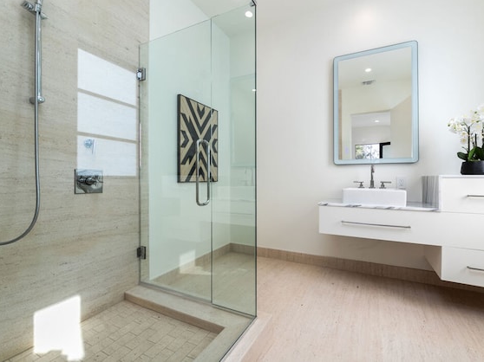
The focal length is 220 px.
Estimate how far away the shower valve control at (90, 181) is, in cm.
138.3
